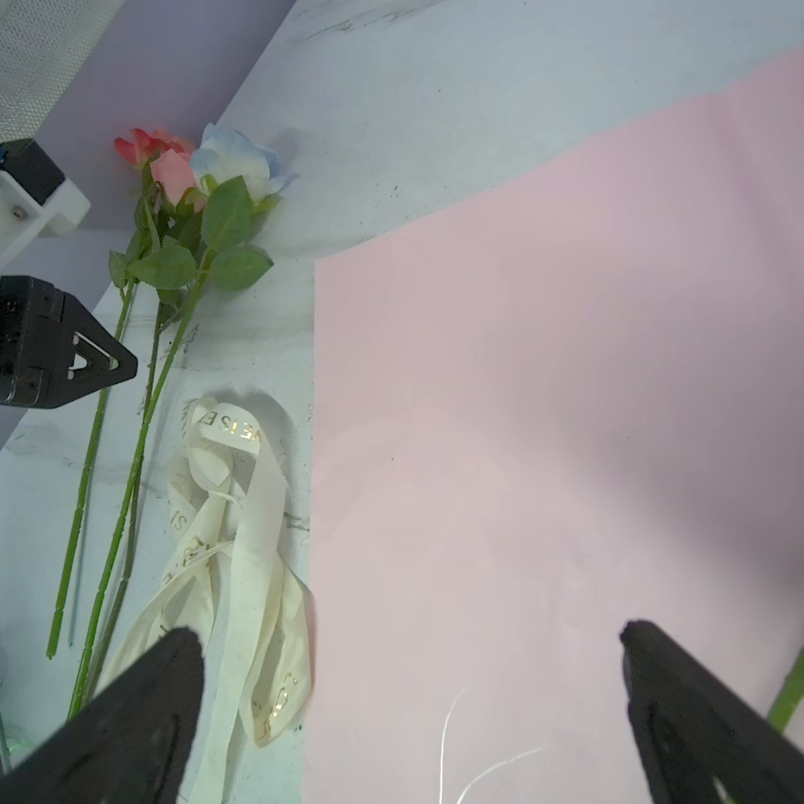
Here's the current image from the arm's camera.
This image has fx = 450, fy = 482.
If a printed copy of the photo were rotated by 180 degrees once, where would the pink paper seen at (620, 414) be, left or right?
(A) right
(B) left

B

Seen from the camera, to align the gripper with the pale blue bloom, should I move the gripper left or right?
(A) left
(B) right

A

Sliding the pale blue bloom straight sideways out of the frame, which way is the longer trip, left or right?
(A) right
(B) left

A

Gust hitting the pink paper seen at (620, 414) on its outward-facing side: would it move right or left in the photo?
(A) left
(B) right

A

